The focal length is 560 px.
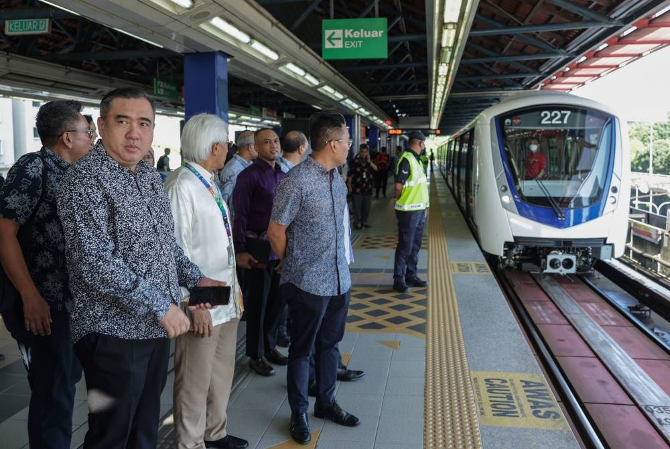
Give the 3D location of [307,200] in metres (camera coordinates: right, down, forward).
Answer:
(-0.15, -0.13, 3.07)

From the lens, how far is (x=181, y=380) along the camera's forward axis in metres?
2.79

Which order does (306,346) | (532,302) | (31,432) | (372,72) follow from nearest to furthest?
1. (31,432)
2. (306,346)
3. (532,302)
4. (372,72)

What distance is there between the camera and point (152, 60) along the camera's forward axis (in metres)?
13.9

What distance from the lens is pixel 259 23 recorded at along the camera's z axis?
6734 millimetres

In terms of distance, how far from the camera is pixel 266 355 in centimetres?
439

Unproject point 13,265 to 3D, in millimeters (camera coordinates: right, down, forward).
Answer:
(-1414, 181, 2475)

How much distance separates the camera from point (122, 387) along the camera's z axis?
2.05m

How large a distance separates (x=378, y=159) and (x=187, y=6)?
44.0 ft

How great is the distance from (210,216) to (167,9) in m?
3.42

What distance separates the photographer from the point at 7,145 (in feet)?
69.4

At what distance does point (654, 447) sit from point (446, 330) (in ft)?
5.89

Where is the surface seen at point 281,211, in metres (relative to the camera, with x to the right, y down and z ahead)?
(-0.29, -0.07, 3.07)

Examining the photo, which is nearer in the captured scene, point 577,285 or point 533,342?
point 533,342

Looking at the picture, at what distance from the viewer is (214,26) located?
246 inches

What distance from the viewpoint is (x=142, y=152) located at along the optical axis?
2105mm

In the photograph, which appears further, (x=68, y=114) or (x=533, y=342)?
(x=533, y=342)

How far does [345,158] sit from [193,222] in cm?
98

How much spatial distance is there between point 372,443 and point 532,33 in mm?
13037

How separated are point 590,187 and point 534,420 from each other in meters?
5.24

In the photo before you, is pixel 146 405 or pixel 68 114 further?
pixel 68 114

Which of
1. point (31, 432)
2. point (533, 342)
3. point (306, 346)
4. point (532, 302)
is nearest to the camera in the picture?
point (31, 432)

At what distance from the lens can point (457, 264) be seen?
796 cm
